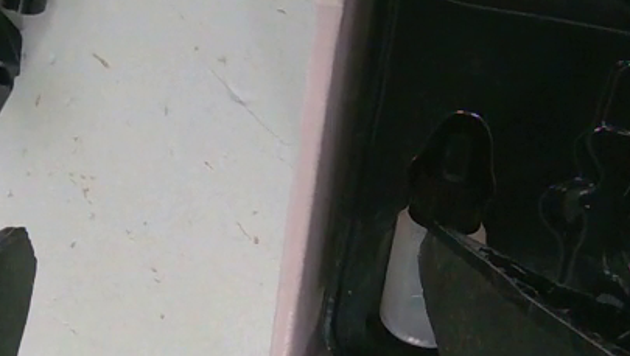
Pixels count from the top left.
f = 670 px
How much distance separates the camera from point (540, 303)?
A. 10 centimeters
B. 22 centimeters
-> A
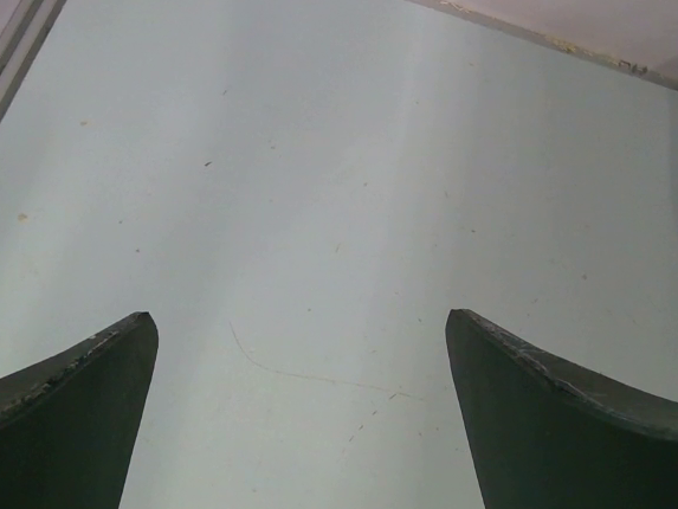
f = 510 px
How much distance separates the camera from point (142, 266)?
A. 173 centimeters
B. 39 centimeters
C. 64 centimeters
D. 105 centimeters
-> B
